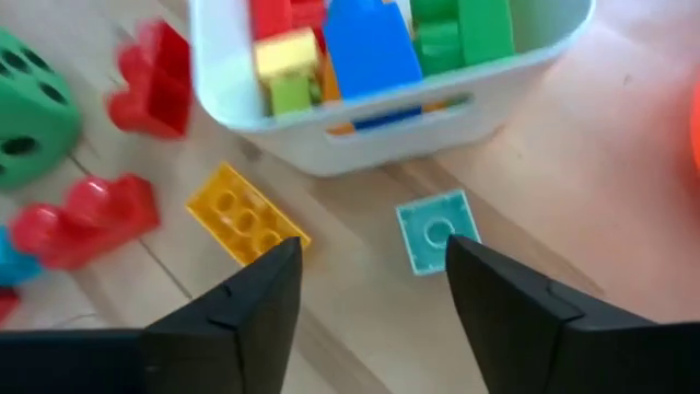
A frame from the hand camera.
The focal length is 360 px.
Give me the depth of the point at (266, 327). Answer in millimeters. -> Its depth is about 72 millimeters.
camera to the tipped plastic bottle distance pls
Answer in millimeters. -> I don't see a tipped plastic bottle.
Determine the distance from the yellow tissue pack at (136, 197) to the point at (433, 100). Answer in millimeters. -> I don't see a yellow tissue pack.
Work out how far the small teal tile is from the camera's viewpoint. Answer in millimeters. -> The small teal tile sits about 163 millimeters away.
